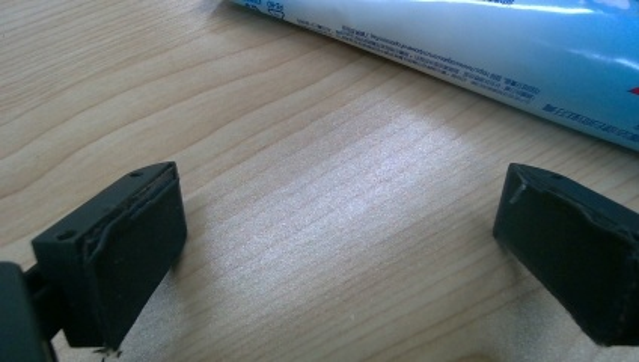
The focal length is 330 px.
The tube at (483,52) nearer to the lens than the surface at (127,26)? yes
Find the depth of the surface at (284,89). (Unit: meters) 0.119 m
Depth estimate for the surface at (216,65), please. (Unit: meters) 0.123 m
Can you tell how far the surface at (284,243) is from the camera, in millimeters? 98 mm
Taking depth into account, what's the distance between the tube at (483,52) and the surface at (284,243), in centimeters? 8.4 cm
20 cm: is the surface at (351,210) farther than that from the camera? no
